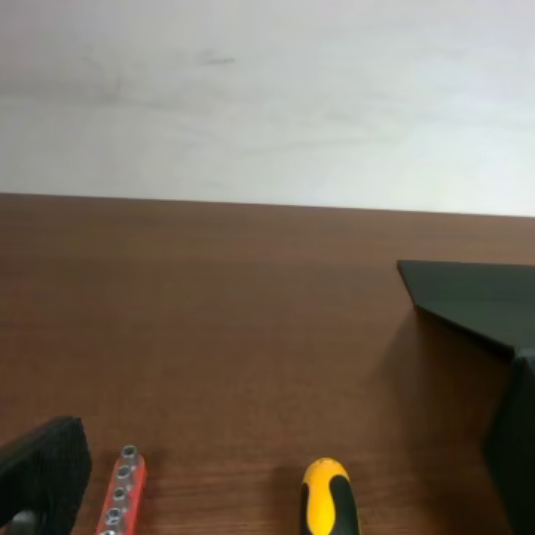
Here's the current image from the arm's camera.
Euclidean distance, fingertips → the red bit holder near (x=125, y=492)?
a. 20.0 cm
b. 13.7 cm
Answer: a
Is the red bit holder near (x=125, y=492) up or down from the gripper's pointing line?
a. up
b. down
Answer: b
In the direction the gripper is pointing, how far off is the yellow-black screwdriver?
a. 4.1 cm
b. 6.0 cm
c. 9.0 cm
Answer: c
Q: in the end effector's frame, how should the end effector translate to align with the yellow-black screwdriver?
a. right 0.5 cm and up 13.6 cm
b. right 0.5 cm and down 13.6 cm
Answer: b
